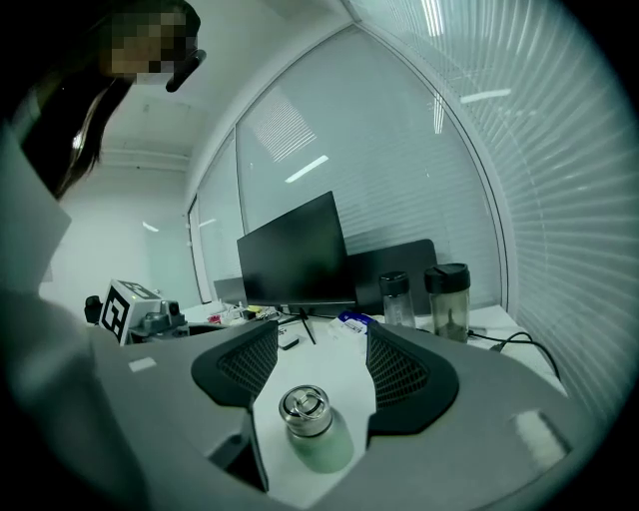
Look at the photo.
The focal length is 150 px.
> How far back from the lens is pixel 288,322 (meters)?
Maybe 0.630 meters.
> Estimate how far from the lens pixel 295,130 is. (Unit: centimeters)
Close to 70.1 centimeters.
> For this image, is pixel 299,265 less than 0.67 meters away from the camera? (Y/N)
Y
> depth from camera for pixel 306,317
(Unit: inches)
Depth: 25.1 inches.
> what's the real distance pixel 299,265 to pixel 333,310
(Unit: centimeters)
It comes to 24.1 centimeters.
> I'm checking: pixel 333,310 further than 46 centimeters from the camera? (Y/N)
Y
